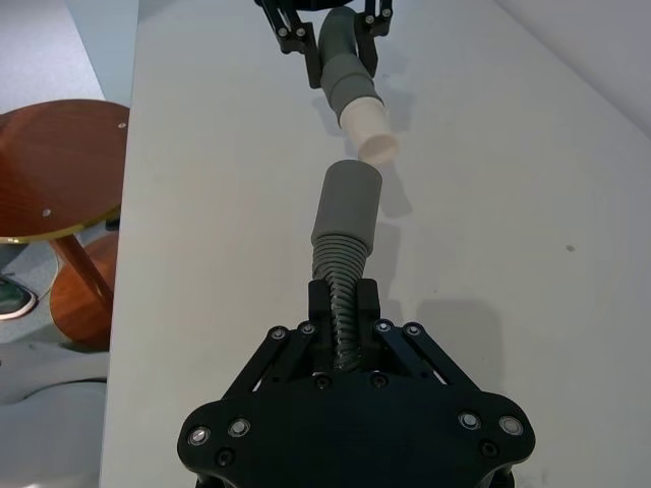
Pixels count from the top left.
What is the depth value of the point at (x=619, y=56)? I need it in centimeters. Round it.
around 40 centimeters
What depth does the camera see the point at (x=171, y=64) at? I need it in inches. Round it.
around 16 inches
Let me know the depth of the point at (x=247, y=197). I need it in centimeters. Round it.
around 30 centimeters
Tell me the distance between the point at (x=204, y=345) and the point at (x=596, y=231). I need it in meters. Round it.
around 0.29 meters
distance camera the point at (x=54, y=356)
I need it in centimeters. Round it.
around 74 centimeters
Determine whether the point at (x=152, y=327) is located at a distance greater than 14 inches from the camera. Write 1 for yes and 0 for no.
0
